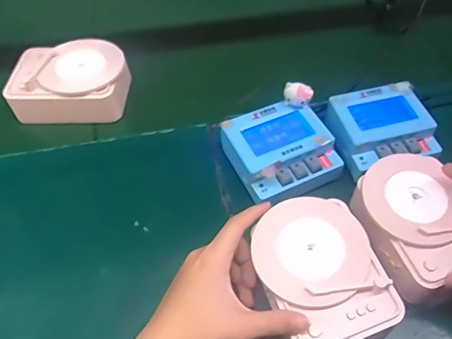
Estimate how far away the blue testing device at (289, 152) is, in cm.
43.7
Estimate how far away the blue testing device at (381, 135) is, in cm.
45.8
